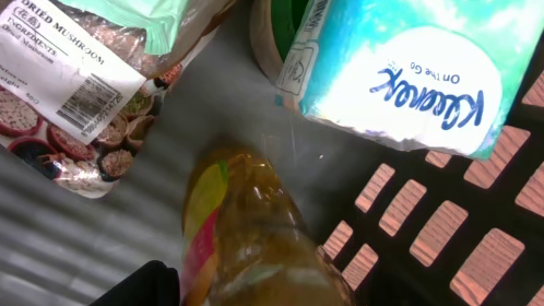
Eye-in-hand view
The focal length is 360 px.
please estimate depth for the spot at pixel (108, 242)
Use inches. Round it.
7 inches
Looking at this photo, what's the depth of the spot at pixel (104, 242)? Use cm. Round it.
18 centimetres
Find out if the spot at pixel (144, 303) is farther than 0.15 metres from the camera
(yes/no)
no
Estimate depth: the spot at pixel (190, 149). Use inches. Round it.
7 inches
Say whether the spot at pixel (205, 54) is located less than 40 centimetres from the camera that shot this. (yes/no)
yes
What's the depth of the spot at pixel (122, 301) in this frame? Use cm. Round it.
7 centimetres
